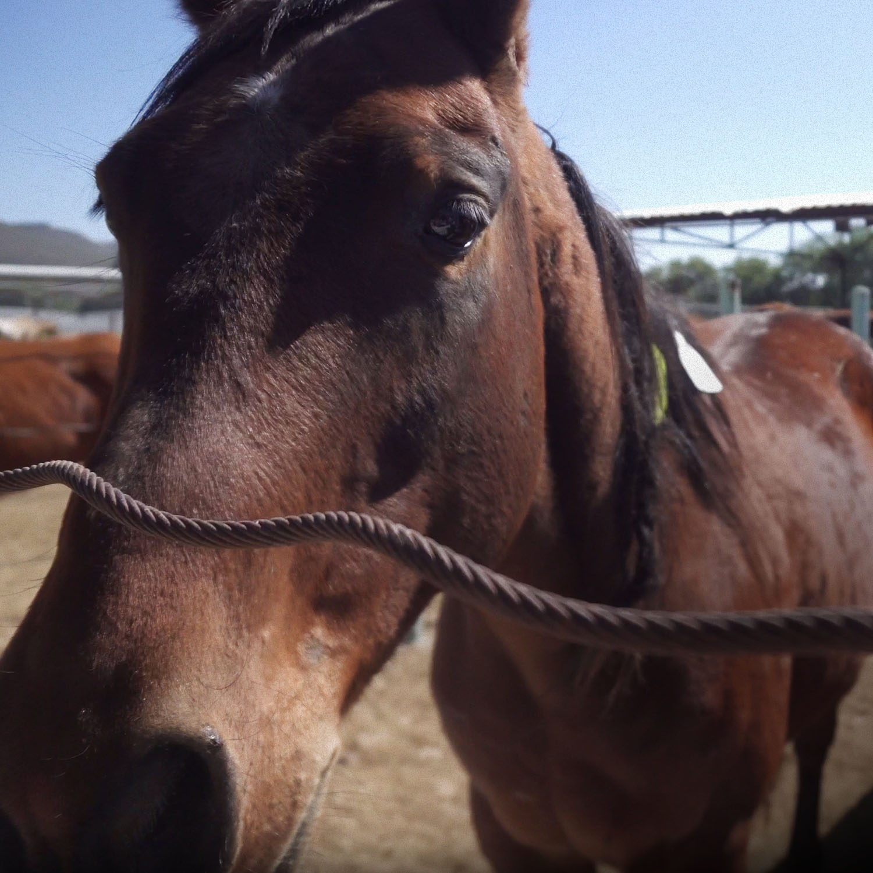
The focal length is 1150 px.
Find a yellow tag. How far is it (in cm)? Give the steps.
Pixel: (661, 387)
Opposite edges: (656, 345), (662, 423)
Span in the image = √((662 - 656)² + (423 - 345)²) = 78 px
Physical span ≈ 8.0 cm
Distance = focal length × physical span / span in the image = 1150 × 8.0 / 78 = 117.9 cm
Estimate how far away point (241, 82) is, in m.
0.92
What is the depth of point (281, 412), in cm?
85.2
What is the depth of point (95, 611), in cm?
79.4
